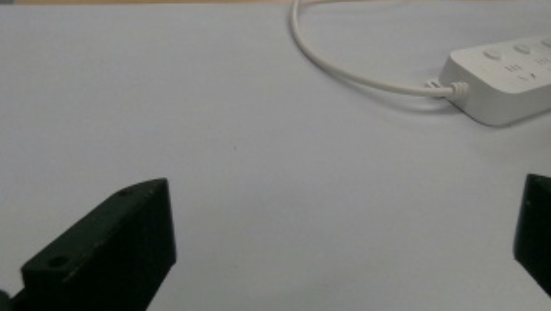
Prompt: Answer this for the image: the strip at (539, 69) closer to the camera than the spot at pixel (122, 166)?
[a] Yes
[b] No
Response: [b]

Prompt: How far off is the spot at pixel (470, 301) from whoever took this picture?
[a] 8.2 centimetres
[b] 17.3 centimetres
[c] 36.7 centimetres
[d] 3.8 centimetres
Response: [b]

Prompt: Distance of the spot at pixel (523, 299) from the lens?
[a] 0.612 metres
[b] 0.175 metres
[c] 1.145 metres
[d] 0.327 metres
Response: [b]

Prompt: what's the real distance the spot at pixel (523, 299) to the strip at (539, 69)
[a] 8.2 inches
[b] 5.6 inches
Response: [a]

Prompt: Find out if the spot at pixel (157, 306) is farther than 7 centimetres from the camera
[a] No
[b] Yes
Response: [b]

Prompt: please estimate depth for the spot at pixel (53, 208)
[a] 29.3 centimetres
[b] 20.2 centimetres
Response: [b]

